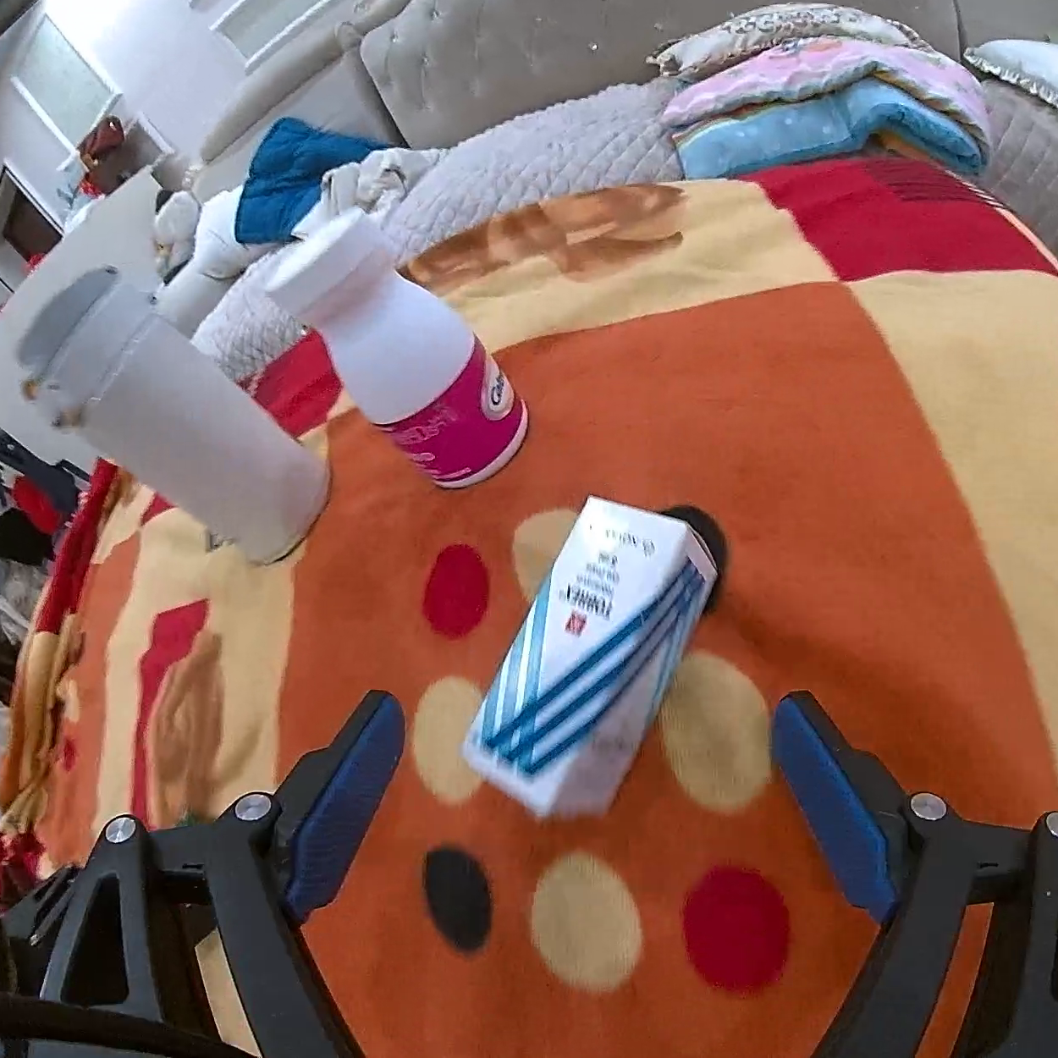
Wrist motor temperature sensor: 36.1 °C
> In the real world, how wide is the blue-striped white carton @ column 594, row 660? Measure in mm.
Roughly 39 millimeters
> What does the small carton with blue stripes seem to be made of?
Thin cardboard
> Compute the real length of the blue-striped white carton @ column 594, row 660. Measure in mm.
Roughly 72 millimeters
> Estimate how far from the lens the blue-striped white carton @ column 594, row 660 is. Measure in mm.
Roughly 110 millimeters
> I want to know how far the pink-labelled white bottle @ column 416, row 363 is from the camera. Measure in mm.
Roughly 154 millimeters
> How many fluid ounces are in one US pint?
16 fluid ounces
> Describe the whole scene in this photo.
A small white box with blue stripes lies between two dark gripper fingers with blue pads, on a patterned orange, red and cream blanket. A white bottle with a magenta label and a pale tumbler stand behind it on the left. Folded fabrics and a padded grey backrest are in the background.
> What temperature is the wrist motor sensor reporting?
36.1 °C
